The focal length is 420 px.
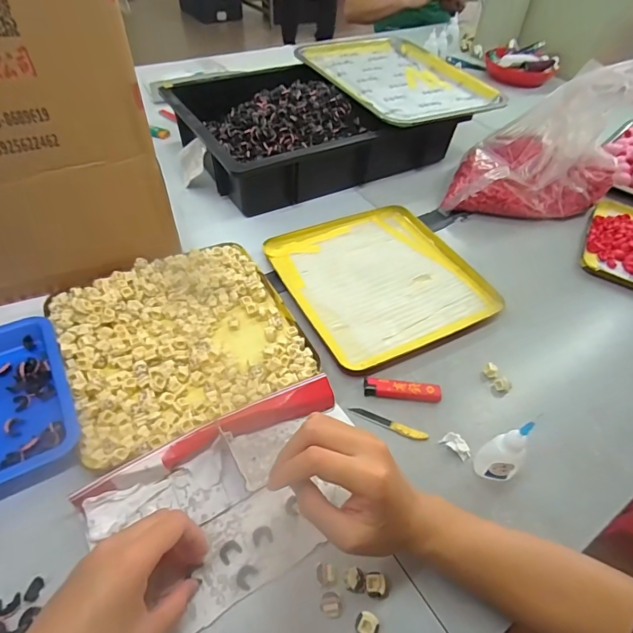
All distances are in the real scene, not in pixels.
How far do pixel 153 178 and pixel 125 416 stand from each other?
0.901 ft

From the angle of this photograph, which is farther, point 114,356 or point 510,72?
point 510,72

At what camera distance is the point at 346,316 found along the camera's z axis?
51.6 cm

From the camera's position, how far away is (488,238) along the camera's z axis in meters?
0.638

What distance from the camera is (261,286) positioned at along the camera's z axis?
0.513 metres

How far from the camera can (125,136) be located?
1.509ft

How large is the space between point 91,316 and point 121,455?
0.534ft

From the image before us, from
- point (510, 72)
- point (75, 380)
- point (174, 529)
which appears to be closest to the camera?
point (174, 529)

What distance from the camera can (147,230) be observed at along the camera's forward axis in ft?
1.706

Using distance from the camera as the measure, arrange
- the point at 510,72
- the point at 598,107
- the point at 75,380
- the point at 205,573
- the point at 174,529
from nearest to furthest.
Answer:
the point at 174,529
the point at 205,573
the point at 75,380
the point at 598,107
the point at 510,72

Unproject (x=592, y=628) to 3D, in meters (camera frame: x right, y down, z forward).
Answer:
(0.183, 0.207, 0.281)

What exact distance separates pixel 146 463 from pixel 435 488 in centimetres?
25.6

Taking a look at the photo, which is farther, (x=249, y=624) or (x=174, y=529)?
(x=249, y=624)

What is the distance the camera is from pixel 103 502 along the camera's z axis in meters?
0.343

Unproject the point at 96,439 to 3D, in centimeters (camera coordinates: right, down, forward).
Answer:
(-19.6, 11.0, 37.8)

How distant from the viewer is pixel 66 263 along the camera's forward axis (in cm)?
49.9

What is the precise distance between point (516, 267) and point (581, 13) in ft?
2.830

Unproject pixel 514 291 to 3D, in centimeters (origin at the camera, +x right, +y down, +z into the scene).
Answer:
(25.3, -3.2, 54.2)

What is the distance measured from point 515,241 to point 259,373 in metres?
0.446

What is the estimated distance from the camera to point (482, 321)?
1.685ft

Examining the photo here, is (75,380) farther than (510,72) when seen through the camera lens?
No

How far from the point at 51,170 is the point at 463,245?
0.531 metres

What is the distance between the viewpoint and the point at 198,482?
36.5 centimetres
